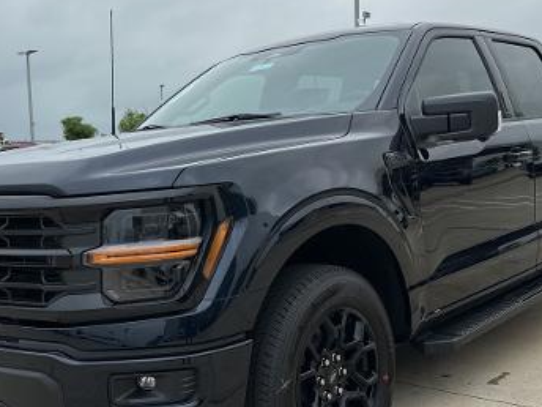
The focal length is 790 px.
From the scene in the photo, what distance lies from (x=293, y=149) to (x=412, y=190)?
2.23 ft

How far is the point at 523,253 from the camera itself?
424 centimetres

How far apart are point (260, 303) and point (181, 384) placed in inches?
14.7

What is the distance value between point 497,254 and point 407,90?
101 centimetres

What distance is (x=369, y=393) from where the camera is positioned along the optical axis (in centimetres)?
315

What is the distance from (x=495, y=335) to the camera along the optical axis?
4.97 meters

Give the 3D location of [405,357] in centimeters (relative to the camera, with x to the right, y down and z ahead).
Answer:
(79, 90, 467)

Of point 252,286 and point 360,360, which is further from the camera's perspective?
point 360,360

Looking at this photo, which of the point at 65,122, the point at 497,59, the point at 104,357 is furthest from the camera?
the point at 65,122

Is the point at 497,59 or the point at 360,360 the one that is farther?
the point at 497,59

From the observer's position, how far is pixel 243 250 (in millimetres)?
2601

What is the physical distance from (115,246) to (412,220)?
1364mm

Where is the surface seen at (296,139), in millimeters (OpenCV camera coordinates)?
(102, -250, 3059)

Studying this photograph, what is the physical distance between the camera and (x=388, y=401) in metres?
3.21

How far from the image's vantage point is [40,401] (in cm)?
255

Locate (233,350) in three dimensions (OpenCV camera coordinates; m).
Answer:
(-0.12, 0.48, 2.58)

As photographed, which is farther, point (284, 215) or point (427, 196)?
point (427, 196)

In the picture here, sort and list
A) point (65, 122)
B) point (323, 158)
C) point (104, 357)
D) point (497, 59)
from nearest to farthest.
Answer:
1. point (104, 357)
2. point (323, 158)
3. point (497, 59)
4. point (65, 122)

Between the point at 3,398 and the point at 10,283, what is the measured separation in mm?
377

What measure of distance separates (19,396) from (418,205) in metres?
1.76

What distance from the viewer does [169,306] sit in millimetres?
2523

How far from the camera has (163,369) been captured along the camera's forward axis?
2.49 metres

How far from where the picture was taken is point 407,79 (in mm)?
3609
